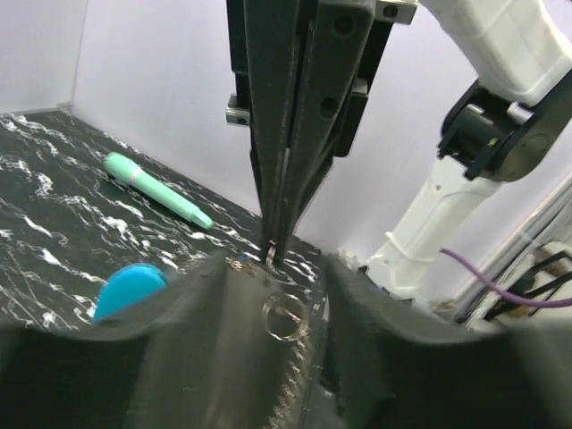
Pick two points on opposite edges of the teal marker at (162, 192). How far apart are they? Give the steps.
True span ≈ 23.6 cm
Endpoints: (105, 158), (212, 222)
Span in pixels = sqrt((212 - 105)^2 + (222 - 158)^2) = 125 px
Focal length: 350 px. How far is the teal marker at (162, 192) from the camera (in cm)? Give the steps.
Depth = focal length * true span / span in pixels = 350 * 23.6 / 125 = 66.1 cm
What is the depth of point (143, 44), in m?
0.750
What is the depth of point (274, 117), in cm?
15.8
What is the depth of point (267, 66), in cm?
14.8
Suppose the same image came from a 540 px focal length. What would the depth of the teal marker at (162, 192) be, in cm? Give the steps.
Depth = focal length * true span / span in pixels = 540 * 23.6 / 125 = 102.0 cm
